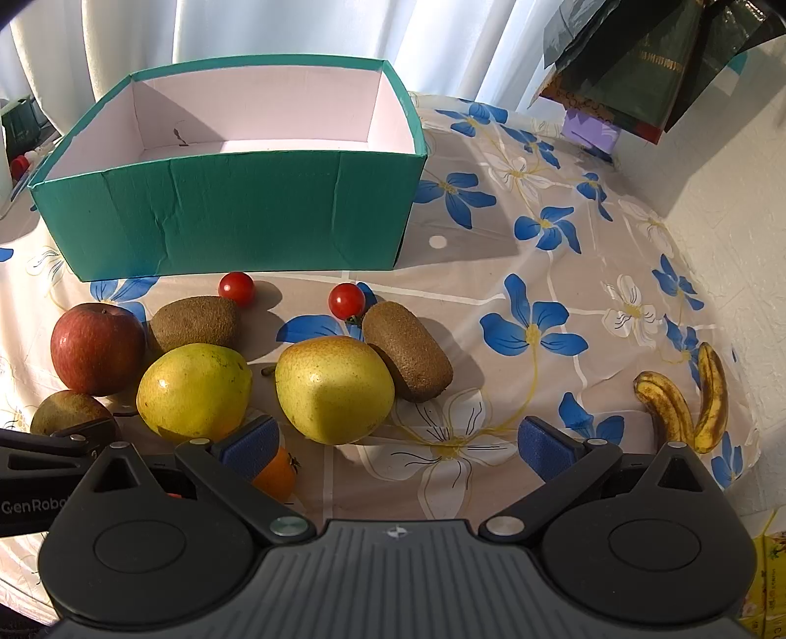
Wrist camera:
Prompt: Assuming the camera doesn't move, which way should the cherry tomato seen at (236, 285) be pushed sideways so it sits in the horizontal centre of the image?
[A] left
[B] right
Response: B

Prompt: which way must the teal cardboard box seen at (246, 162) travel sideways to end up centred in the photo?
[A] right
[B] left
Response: A

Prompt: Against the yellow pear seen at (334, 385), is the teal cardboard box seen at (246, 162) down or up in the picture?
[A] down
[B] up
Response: B

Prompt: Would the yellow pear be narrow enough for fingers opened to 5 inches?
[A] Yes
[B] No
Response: A

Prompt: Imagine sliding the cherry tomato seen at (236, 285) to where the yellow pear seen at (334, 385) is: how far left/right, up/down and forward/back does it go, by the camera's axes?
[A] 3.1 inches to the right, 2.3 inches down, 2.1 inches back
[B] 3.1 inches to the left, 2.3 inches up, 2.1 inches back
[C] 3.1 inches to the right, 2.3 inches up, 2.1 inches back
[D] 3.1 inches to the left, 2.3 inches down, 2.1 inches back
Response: A

